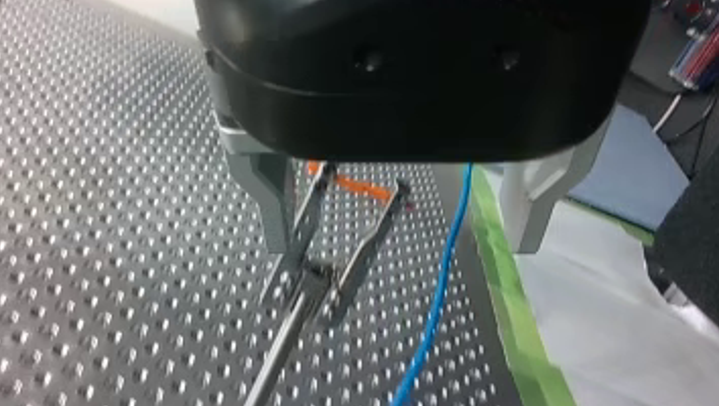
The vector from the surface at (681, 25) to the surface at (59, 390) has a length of 1330 millimeters.
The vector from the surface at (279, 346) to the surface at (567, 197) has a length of 773 millimeters.
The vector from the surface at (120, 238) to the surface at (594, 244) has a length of 614 millimeters.
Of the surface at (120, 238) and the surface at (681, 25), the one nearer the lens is the surface at (120, 238).
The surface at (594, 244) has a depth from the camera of 805 millimeters.
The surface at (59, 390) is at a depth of 285 millimeters.
